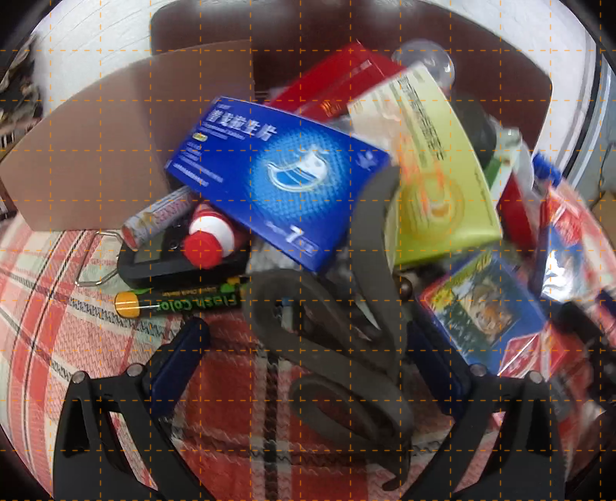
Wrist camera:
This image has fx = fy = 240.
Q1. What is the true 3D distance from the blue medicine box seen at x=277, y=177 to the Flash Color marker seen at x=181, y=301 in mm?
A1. 73 millimetres

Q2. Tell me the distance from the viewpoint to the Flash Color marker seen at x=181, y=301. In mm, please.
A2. 100 millimetres

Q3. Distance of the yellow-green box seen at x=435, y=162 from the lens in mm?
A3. 94 millimetres

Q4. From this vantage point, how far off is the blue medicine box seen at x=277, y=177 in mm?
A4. 88 millimetres

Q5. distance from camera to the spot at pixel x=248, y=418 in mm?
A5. 79 millimetres

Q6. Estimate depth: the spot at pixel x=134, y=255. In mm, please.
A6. 109 millimetres

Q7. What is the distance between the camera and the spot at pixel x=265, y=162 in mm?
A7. 91 millimetres

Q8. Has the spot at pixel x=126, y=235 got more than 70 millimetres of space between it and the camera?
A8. yep

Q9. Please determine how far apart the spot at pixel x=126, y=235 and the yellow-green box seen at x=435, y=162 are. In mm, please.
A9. 150 millimetres

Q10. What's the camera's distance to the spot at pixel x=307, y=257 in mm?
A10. 78 millimetres

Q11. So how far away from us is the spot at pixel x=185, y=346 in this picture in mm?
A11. 79 millimetres

